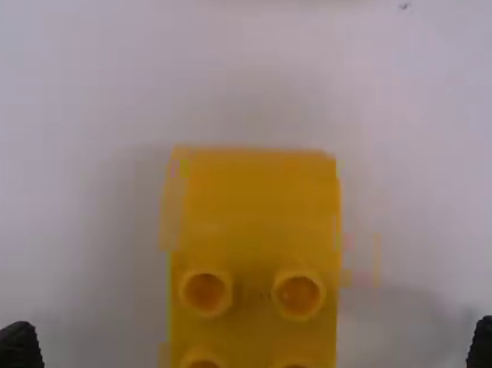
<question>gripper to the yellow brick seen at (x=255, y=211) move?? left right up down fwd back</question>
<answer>The fingertips need to go 0mm left, 32mm up and 1mm forward.</answer>
